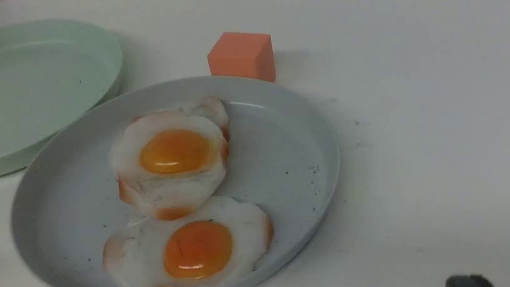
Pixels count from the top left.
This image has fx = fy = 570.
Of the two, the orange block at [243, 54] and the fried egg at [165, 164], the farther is the orange block.
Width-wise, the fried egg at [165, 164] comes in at 66 mm.
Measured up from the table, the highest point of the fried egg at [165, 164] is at 24 mm.
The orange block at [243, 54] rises 36 mm from the table.
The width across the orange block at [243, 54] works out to 46 mm.
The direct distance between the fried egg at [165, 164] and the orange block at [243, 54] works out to 101 mm.
